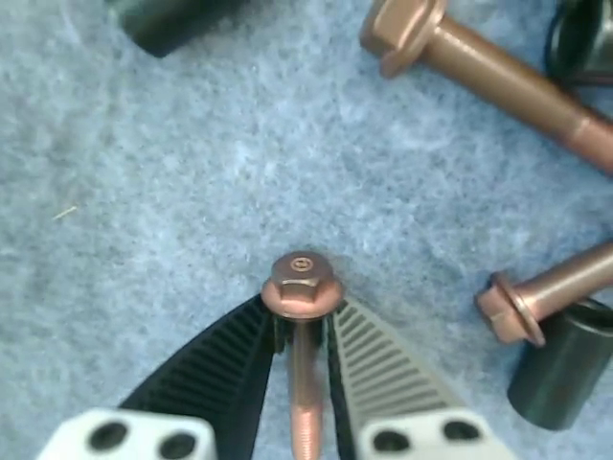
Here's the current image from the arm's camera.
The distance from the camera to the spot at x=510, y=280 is 0.138 m.
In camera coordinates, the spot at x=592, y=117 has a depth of 0.107 m.
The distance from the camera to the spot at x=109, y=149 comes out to 0.126 m.
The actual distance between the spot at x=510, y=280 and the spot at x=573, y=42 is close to 0.071 m.
